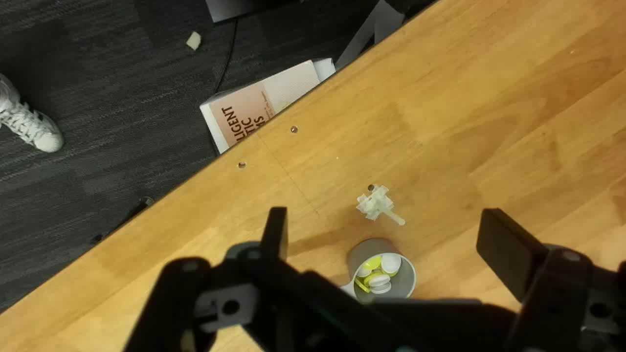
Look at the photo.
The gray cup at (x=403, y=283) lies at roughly 49.1 cm from the camera.
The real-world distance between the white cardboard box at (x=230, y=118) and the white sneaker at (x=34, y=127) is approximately 62.6 cm.
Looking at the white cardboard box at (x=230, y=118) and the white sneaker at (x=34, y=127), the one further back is the white sneaker.
